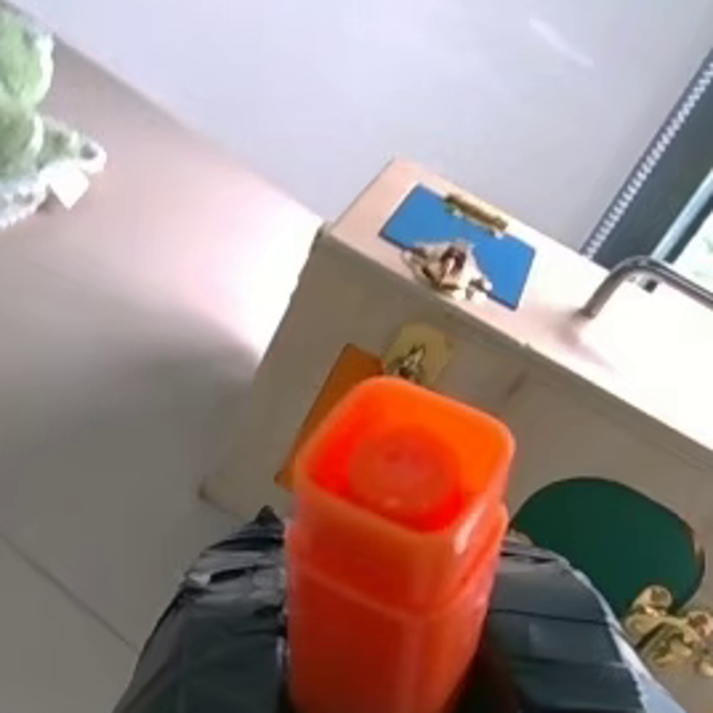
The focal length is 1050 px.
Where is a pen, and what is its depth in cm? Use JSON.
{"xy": [392, 554], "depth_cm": 6.1}
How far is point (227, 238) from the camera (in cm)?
58.5
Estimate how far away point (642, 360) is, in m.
0.370
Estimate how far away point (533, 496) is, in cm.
36.7
